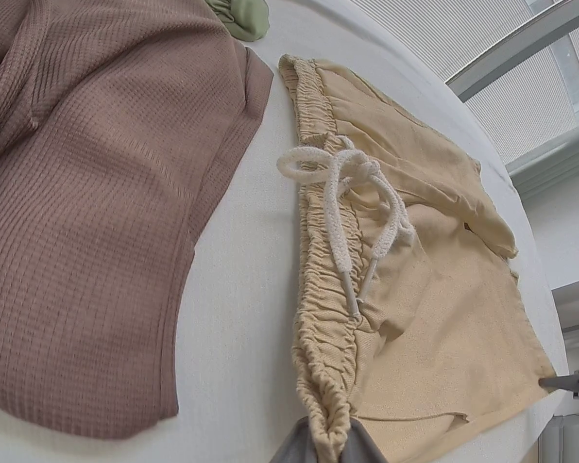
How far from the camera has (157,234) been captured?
0.102 meters

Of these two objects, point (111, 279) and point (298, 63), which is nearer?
point (111, 279)

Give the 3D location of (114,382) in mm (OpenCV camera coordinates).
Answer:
(-60, 45, 65)

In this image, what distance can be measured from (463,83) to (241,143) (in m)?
1.532

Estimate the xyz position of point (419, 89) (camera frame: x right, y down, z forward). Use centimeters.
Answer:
(29.6, -35.9, 53.4)

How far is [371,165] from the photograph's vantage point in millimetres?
143

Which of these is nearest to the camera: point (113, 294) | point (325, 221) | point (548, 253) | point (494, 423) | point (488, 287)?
point (113, 294)

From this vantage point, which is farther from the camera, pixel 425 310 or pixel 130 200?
pixel 425 310

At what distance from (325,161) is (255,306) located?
0.283ft

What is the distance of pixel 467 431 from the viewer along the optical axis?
13.2 centimetres

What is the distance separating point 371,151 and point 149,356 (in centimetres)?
19.6

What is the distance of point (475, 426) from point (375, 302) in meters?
0.175

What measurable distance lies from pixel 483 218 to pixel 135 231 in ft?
1.181

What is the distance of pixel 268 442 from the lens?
0.088m

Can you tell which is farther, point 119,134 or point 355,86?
point 355,86

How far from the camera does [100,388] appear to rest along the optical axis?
61 mm

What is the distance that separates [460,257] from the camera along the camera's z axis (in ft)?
0.772

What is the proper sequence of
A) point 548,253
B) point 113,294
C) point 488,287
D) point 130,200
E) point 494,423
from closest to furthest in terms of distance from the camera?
point 113,294 < point 130,200 < point 494,423 < point 488,287 < point 548,253

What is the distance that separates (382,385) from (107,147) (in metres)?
0.184

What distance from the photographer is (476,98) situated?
1144 mm

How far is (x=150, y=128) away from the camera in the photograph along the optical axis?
0.124m

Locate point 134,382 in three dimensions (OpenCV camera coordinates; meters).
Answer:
(-0.055, 0.048, 0.069)

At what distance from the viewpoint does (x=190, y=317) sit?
105 mm
